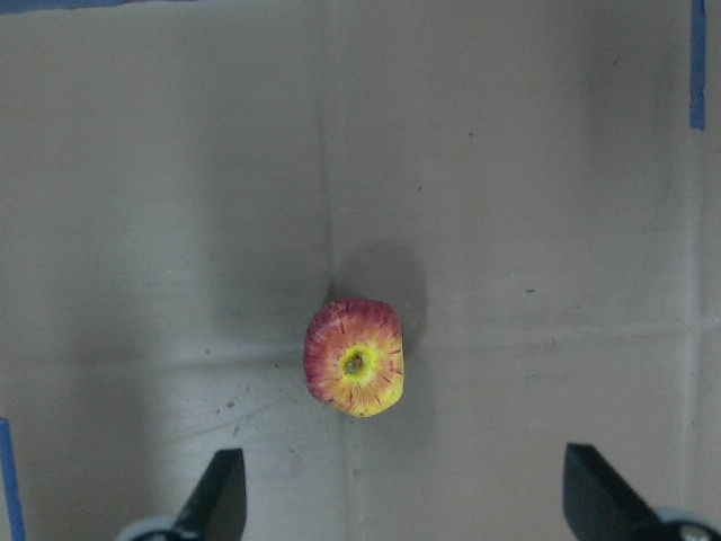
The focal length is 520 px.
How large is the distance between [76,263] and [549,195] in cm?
31.4

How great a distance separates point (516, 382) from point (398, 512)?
0.124 m

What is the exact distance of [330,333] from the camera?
0.968 ft

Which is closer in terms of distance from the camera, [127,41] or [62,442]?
[127,41]

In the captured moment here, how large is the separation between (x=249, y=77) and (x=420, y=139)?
11.6 centimetres

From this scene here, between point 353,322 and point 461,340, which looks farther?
point 461,340

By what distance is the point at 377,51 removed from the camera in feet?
1.087

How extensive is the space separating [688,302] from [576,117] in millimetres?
151

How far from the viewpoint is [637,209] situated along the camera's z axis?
13.81 inches

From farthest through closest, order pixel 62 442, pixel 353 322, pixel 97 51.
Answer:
pixel 62 442, pixel 97 51, pixel 353 322

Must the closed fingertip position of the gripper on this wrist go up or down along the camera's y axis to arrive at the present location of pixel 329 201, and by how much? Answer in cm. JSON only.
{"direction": "up", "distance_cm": 10.3}

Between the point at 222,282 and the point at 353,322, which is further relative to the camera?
the point at 222,282

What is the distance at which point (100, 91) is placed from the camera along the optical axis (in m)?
0.327

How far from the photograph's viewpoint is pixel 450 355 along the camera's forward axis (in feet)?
1.173

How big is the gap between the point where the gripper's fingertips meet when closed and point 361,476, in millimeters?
223

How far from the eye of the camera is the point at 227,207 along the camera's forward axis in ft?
1.109

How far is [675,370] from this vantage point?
1.200ft

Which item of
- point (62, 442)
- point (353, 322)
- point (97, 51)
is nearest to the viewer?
point (353, 322)

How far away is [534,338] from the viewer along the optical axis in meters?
0.359

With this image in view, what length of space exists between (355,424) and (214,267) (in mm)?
143

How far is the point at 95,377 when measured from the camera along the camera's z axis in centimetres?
34.7

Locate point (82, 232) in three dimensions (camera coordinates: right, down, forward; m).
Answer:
(-0.184, -0.022, 0.336)

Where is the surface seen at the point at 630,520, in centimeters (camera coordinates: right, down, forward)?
(5.6, 5.4, 11.0)

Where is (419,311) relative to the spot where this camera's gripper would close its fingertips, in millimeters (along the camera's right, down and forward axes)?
(25, -30, 193)

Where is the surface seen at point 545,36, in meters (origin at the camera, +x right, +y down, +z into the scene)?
(0.115, -0.148, 0.335)

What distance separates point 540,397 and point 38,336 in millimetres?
341

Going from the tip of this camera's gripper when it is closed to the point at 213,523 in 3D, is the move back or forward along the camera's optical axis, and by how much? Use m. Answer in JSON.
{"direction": "back", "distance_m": 0.045}
